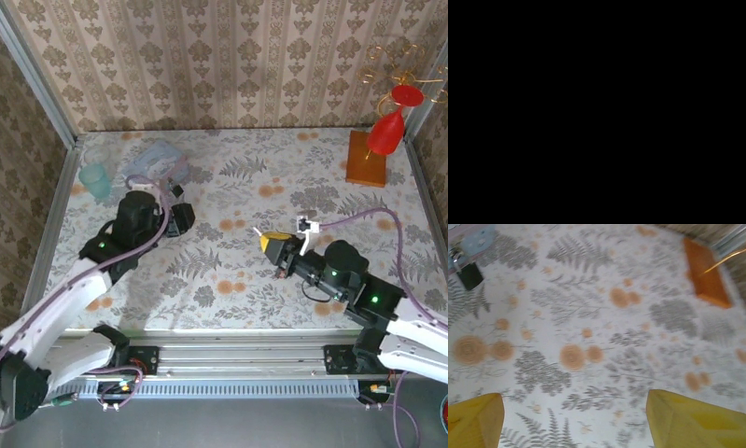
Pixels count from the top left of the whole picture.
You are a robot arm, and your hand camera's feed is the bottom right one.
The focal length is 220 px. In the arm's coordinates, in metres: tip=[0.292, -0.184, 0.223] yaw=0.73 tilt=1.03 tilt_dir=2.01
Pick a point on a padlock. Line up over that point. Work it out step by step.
Padlock: at (470, 273)
Where the gripper would land: (500, 429)
Error right in the image ≈ -0.075 m
Error up in the image ≈ 0.193 m
Image right, in the arm's axes = (cos(yaw), sin(yaw)) = (cos(0.73), sin(0.73)) = (0.745, 0.667)
Image up, in the arm's axes = (-sin(yaw), cos(yaw)) = (-0.667, 0.745)
Move = error right × image right + error up × image up = -0.075 × (0.745, 0.667) + 0.193 × (-0.667, 0.745) = (-0.185, 0.094) m
Goal = tip + move = (0.292, -0.184) + (-0.185, 0.094) = (0.107, -0.090) m
Length of the move = √((-0.185)² + 0.094²) = 0.208 m
Already lined up (within 0.02 m)? 0.208 ≥ 0.02, so no
